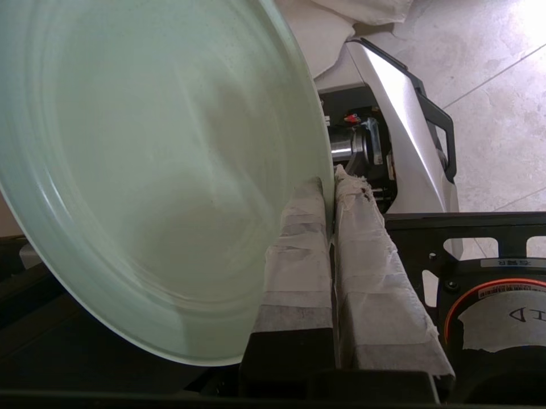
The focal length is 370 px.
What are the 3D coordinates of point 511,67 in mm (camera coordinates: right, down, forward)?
(607, -351, 886)

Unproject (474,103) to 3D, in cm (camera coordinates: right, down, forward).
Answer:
(54.8, -27.4, 95.3)

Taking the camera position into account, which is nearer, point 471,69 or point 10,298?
point 10,298

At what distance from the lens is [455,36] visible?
0.911 meters

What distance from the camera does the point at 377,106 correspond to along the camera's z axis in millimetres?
827

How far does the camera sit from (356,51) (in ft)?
2.639

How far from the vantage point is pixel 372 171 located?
95.1 centimetres

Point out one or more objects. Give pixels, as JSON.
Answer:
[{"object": "mint-green plate", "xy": [132, 170]}]

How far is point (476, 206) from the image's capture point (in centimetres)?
104.9

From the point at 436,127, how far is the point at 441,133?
1.9cm

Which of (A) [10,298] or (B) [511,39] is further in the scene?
(B) [511,39]

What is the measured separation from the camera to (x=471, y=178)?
40.53 inches

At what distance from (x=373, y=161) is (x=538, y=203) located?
1.619ft

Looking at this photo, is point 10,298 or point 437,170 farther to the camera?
point 437,170

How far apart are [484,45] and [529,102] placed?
190mm

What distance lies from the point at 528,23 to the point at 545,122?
25.2 cm

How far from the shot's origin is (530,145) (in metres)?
0.931

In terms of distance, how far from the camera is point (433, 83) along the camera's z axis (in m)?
0.978
